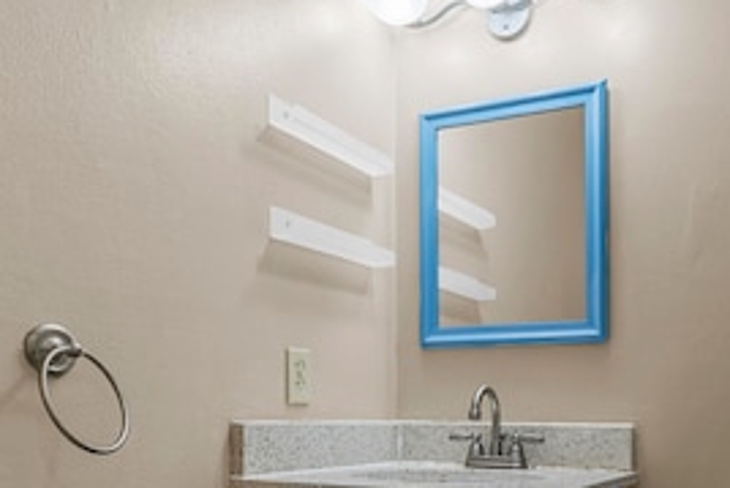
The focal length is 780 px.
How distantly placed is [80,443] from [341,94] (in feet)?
3.37

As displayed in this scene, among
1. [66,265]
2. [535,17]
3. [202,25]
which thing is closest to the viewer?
[66,265]

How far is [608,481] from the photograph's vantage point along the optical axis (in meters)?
1.45

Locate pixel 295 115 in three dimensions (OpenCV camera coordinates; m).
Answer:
(-0.12, -0.26, 1.78)

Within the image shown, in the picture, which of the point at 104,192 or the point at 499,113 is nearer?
the point at 104,192

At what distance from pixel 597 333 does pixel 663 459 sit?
32 centimetres

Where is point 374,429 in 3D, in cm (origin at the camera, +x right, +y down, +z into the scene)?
(3, 45, 190)

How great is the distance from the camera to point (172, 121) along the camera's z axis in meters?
1.55

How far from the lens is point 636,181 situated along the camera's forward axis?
5.67ft

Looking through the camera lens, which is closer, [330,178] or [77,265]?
[77,265]

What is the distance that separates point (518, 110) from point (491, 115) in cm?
7

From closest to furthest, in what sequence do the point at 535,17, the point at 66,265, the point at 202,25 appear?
the point at 66,265
the point at 202,25
the point at 535,17

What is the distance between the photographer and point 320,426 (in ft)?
5.71

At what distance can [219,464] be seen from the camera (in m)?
1.56

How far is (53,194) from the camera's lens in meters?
1.35

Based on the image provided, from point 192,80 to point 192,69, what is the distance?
0.07 ft

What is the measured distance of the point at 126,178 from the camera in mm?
1459

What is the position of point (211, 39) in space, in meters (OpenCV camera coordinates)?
(-0.26, -0.37, 1.65)

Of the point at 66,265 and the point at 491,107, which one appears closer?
the point at 66,265

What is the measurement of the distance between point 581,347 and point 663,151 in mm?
483

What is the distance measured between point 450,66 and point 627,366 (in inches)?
35.0

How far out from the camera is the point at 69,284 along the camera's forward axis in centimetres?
135

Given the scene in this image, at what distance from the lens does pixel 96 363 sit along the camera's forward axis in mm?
1324
